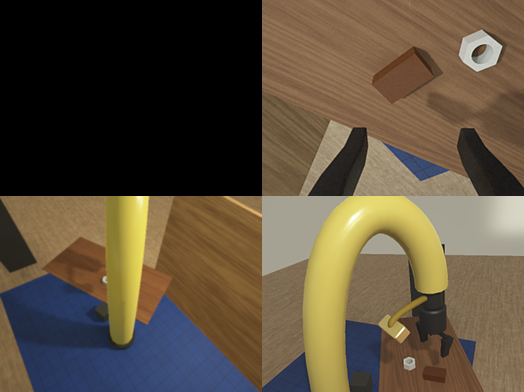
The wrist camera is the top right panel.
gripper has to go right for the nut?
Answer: Yes.
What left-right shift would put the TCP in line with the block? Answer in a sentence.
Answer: Laterally, the block lies away from the gripper tips by 0.7 cm left.
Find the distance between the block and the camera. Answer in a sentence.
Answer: The block sits 19.9 cm from the camera.
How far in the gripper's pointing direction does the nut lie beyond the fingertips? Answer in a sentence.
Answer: Depth-wise, along the approach, the nut lies in front of the fingers by 8.3 cm.
